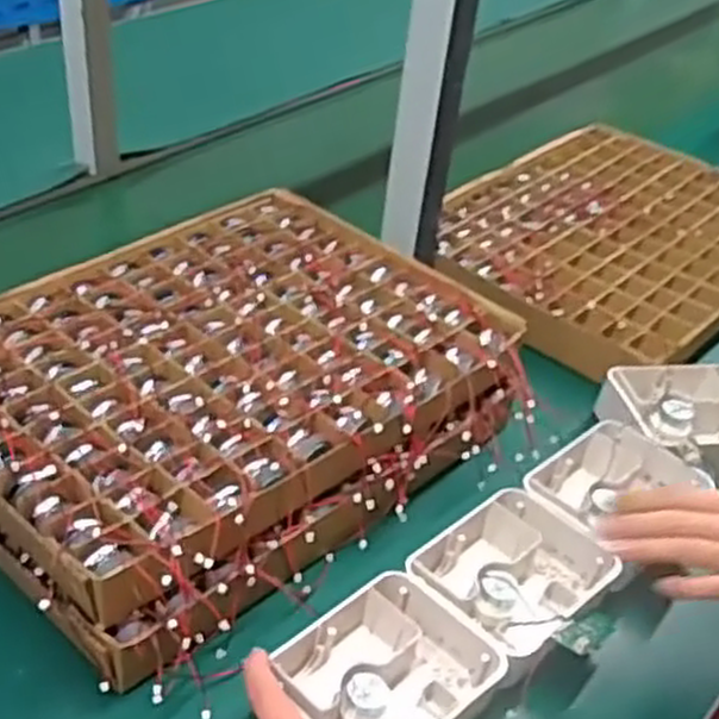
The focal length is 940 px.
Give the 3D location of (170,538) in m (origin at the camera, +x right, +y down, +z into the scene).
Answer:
(-0.113, 0.107, 0.539)

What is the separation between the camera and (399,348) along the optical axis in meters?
0.713

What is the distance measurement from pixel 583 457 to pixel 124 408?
36.0cm

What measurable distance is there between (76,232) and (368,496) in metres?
0.616

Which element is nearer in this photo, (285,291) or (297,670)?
(297,670)

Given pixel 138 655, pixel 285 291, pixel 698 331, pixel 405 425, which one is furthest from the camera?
pixel 698 331

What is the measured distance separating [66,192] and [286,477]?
641 millimetres

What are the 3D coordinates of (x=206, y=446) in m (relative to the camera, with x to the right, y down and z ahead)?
(-0.100, 0.058, 0.598)

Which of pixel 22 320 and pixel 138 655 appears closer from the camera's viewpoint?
pixel 138 655

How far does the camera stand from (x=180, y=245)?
807 millimetres

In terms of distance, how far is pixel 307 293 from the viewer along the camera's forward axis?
30.00 inches

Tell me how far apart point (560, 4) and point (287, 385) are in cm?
139.7

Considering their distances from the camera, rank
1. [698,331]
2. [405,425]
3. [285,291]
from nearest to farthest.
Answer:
[405,425] → [285,291] → [698,331]

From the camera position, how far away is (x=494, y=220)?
99.6 centimetres

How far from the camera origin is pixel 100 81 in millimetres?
1064

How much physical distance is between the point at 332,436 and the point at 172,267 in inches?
9.52

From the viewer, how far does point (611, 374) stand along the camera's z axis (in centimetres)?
80.3

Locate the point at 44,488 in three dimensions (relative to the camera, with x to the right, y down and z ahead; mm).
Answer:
(-193, 79, 551)

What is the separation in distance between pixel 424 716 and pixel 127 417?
0.895 feet

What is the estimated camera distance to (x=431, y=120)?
81.2 centimetres

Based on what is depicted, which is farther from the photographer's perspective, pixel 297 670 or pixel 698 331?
pixel 698 331

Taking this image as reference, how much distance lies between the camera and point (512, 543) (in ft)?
2.192

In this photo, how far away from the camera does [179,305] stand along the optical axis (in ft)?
2.387
